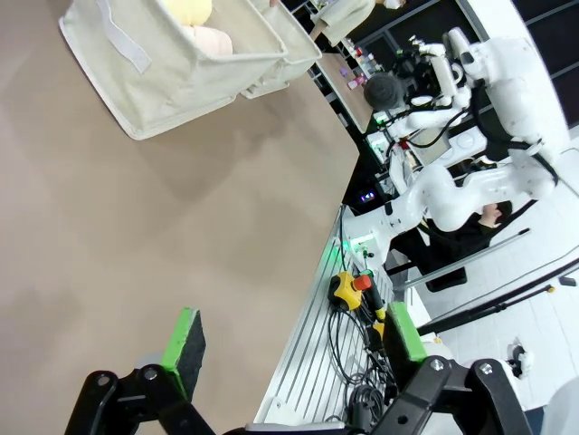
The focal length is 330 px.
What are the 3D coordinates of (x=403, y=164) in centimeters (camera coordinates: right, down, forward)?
(89.5, -45.2, 242.4)

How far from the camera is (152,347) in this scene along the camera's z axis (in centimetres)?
25.9

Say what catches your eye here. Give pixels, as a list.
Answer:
- cream-white towel (209, 41)

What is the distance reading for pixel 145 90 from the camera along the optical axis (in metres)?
0.308

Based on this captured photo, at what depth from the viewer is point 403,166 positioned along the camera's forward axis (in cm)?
239.3

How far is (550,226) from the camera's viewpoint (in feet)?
8.673

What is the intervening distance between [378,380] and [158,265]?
770 millimetres

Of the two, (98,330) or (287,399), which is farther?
(287,399)

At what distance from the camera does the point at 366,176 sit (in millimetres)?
2193

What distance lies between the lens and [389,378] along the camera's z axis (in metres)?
0.878

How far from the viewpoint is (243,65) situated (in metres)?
0.365

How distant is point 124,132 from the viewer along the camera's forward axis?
33.2 centimetres

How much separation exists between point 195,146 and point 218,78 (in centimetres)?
11.2

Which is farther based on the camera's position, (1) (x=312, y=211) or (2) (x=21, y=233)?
(1) (x=312, y=211)

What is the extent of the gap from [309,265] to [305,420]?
1.032 ft

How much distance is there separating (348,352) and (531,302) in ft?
7.663

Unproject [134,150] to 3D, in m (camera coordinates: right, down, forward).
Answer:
(-0.174, -0.081, 0.335)
